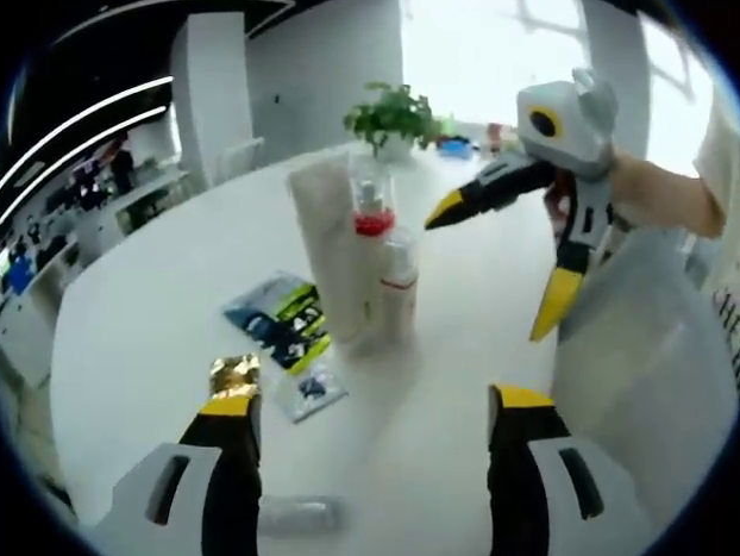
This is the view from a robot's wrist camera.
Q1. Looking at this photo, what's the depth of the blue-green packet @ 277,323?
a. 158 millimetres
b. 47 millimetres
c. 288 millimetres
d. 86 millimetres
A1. c

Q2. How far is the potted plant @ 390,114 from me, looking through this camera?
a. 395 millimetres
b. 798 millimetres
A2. b

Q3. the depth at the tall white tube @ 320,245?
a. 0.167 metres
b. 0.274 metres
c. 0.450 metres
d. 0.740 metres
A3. a

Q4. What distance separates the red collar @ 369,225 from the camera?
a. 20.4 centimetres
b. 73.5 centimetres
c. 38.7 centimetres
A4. a

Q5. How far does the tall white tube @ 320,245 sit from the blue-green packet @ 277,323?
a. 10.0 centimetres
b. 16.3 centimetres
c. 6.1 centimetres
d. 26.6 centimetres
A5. b

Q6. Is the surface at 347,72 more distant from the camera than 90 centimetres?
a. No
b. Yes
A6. b

